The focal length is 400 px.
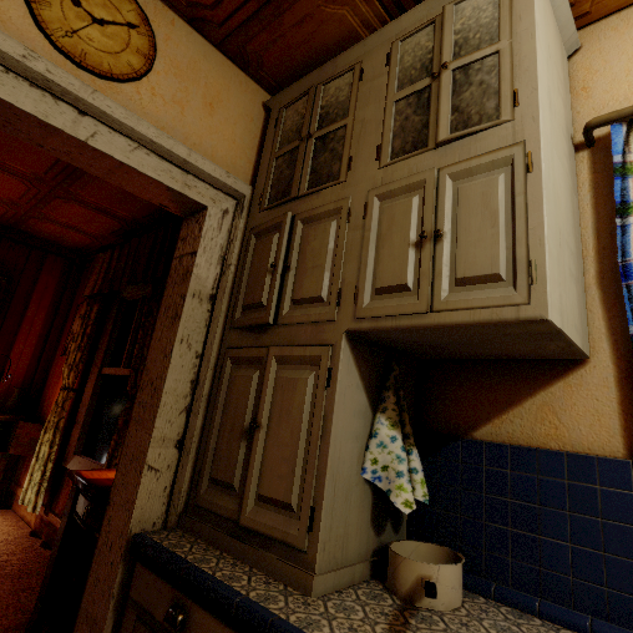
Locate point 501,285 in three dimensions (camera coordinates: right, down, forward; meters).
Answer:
(0.48, -0.08, 1.00)

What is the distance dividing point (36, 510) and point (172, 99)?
11.9ft

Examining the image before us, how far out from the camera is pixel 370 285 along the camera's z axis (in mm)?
1284

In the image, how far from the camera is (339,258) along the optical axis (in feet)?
4.59

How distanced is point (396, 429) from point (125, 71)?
1.72 metres

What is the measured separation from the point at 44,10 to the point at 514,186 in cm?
170

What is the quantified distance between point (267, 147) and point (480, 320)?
147cm

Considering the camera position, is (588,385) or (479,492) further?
(479,492)

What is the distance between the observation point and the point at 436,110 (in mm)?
1274

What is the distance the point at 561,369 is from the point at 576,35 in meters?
1.32

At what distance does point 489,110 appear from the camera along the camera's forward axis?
44.8 inches

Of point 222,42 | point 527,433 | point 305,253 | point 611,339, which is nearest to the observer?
point 611,339

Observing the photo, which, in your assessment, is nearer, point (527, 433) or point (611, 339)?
point (611, 339)

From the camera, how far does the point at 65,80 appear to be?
140 cm

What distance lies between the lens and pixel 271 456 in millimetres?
1357

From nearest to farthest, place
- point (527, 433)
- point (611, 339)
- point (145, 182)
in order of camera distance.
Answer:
1. point (611, 339)
2. point (527, 433)
3. point (145, 182)

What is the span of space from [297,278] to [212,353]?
20.9 inches

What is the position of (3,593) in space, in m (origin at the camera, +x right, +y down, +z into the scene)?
(-1.94, 1.71, 2.75)

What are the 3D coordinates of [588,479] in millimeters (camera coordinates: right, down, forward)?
(795, 470, 1146)

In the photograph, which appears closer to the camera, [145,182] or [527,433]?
[527,433]

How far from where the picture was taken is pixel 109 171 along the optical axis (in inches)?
65.0

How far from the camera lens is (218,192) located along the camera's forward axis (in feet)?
6.14

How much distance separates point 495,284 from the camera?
1011 millimetres
